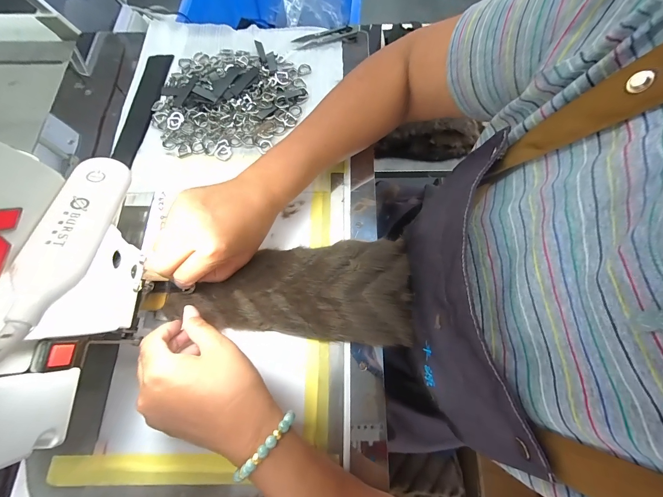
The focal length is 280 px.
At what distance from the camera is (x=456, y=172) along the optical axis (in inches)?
10.45

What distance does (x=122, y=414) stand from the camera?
28.7 centimetres

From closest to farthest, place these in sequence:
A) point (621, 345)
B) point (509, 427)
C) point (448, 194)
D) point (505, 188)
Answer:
1. point (621, 345)
2. point (509, 427)
3. point (505, 188)
4. point (448, 194)

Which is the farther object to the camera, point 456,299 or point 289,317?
point 289,317

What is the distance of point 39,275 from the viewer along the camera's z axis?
0.444 feet

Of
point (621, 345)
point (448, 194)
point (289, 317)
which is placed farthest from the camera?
point (289, 317)

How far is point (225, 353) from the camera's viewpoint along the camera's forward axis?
0.752 feet

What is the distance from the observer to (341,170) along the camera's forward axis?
36.6cm

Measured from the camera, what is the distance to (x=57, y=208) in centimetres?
15.3

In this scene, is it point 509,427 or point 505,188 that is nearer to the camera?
point 509,427

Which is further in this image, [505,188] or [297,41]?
[297,41]

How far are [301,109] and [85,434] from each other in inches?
17.49

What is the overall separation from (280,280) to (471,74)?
268 mm

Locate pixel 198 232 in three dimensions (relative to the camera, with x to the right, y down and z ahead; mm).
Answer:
(-116, -14, 247)

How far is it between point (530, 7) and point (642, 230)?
0.577ft

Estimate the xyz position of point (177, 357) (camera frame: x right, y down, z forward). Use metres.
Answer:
(-0.121, 0.086, 0.221)

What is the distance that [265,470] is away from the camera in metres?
0.194

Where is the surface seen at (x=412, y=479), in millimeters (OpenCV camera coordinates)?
(156, 443, 541)

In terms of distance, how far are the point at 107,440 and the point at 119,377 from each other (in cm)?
5.6

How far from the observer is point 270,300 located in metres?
0.304

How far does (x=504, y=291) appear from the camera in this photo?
205mm

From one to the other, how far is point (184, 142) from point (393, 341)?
1.190ft

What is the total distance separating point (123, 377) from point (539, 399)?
0.374 meters
